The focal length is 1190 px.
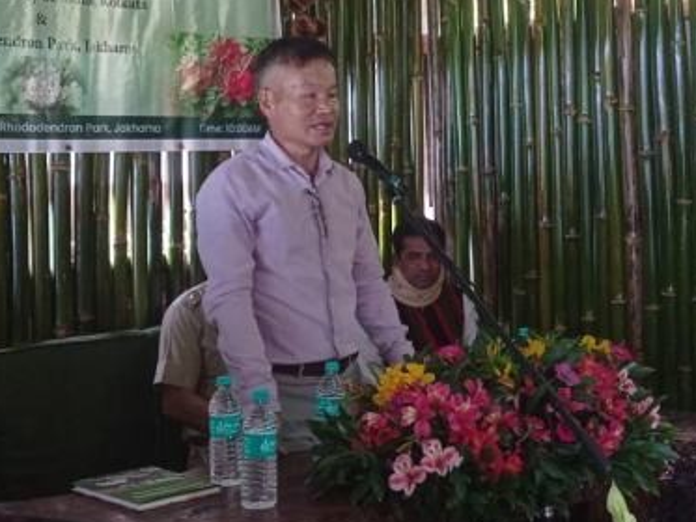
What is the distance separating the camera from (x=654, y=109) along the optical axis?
180 inches

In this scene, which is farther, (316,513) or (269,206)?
(269,206)

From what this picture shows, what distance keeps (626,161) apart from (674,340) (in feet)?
2.39

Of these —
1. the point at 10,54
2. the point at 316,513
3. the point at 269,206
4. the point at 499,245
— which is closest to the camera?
the point at 316,513

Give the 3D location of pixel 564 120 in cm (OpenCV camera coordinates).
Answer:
(90, -59, 488)

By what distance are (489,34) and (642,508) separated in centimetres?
233

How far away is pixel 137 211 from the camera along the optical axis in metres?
4.58

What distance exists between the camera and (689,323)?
449 cm

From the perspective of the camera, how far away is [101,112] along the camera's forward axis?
14.6 ft

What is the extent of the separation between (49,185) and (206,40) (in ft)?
2.78

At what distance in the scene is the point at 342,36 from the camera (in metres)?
5.06

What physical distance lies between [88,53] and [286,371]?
174 cm

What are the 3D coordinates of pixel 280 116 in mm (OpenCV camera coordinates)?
(-178, -389, 3211)

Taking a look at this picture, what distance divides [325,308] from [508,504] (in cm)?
96

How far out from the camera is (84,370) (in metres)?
4.24

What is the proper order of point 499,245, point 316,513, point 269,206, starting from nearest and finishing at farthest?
point 316,513
point 269,206
point 499,245

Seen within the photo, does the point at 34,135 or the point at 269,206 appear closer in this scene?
the point at 269,206

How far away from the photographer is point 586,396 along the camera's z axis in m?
2.72

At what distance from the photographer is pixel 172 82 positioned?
15.2 ft

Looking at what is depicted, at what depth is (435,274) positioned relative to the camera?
177 inches

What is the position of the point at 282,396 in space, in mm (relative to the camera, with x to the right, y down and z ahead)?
(-173, 365, 3281)

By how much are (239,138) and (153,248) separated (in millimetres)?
558
